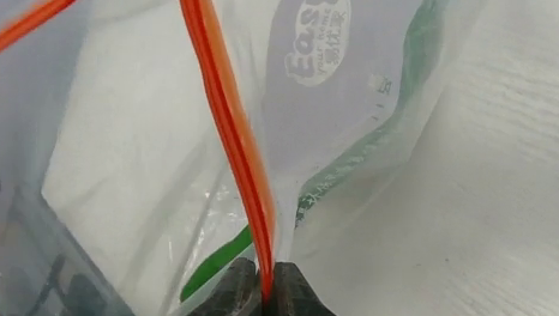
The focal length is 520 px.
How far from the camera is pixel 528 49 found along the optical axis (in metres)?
0.27

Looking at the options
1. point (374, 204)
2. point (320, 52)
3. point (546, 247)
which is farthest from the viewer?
point (320, 52)

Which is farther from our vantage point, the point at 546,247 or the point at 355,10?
the point at 355,10

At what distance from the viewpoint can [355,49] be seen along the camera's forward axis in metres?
0.33

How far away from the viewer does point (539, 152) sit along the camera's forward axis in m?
0.26

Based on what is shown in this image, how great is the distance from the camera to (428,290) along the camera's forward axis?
11.11 inches

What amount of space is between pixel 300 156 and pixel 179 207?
0.429 ft

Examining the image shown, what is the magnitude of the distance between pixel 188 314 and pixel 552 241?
0.691 feet

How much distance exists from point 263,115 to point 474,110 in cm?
14.6

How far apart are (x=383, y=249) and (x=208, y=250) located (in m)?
0.15

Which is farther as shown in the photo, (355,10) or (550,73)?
(355,10)

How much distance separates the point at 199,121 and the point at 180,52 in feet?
0.22

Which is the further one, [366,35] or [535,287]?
[366,35]

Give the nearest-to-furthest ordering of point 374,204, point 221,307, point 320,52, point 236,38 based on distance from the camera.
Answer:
point 221,307 → point 374,204 → point 320,52 → point 236,38

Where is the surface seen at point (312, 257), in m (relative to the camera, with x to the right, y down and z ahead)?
(0.022, 0.066, 0.337)

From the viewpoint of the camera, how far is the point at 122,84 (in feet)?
1.60

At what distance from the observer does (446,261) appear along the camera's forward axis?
278 mm

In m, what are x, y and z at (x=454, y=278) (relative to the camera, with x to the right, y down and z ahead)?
(0.094, 0.065, 0.274)

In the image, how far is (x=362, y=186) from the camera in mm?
317

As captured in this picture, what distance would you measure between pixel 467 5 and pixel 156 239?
11.56 inches

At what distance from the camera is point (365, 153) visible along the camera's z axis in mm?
315

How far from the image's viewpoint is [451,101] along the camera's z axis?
289 millimetres

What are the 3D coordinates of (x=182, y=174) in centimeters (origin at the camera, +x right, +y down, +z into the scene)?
(-7.8, 1.4, 42.2)
